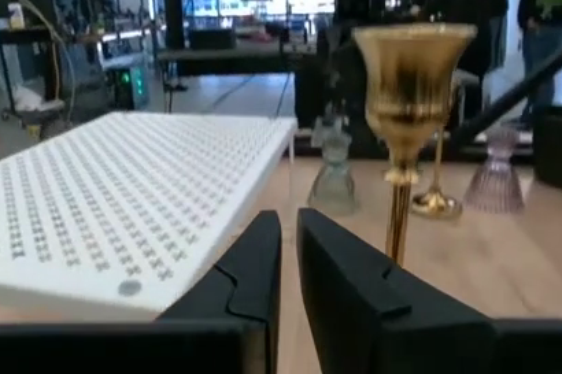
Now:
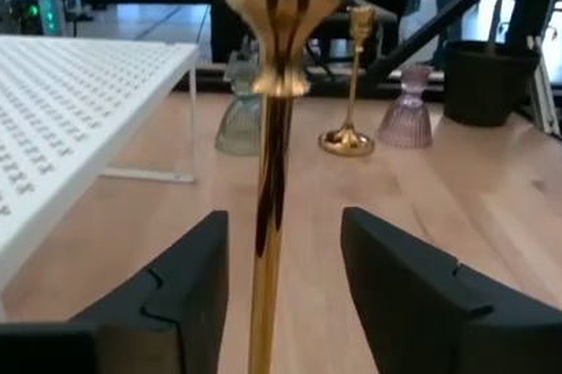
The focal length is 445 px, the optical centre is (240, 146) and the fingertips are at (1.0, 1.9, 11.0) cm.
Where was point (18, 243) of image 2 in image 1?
[195, 278]
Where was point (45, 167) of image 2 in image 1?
[201, 224]
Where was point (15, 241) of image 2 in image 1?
[195, 277]
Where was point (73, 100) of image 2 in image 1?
[206, 170]
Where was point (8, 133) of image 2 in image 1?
[165, 196]
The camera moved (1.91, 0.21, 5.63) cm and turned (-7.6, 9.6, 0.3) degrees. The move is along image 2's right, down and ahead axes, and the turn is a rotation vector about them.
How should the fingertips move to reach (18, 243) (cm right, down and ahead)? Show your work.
Same point in image 1: (195, 278)
Lens distortion: small
Without the rotation = (195, 278) rotated by (7.6, -9.6, -0.3) degrees = (121, 219)
Disparity in x = 121 - 18 = 103 px
Pixels from centre = 121 - 240 = -119 px
Depth = (focal length · move right - pixels from centre · move ahead) / disparity = (445 · 1.91 - (-119) · 5.63) / 103 = (849.95 - (-669.97)) / 103 = 1519.92 / 103 = 14.8 cm
Right of the camera = (x - centre x) · depth / focal length = (18 - 240) · 14.8 / 445 = -7.4 cm
Down from the camera = (y - centre y) · depth / focal length = (243 - 146) · 14.8 / 445 = 3.2 cm
Offset = (right, down, depth) - fingertips = (-7.4, 3.2, 14.8) - (1.0, 1.9, 11.0) = (-8.4, 1.3, 3.8) cm
Between the fingers? no
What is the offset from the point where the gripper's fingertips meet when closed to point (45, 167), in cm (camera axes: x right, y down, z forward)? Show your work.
Same point in image 1: (201, 224)
Lens distortion: small
Without the rotation = (201, 224) rotated by (7.6, -9.6, -0.3) degrees = (125, 166)
Disparity in x = 125 - 45 = 80 px
Pixels from centre = 125 - 240 = -115 px
Depth = (focal length · move right - pixels from centre · move ahead) / disparity = (445 · 1.91 - (-115) · 5.63) / 80 = (849.95 - (-647.45)) / 80 = 1497.4 / 80 = 18.7 cm
Right of the camera = (x - centre x) · depth / focal length = (45 - 240) · 18.7 / 445 = -8.2 cm
Down from the camera = (y - centre y) · depth / focal length = (167 - 146) · 18.7 / 445 = 0.9 cm
Offset = (right, down, depth) - fingertips = (-8.2, 0.9, 18.7) - (1.0, 1.9, 11.0) = (-9.2, -1.0, 7.7) cm
Between the fingers? no
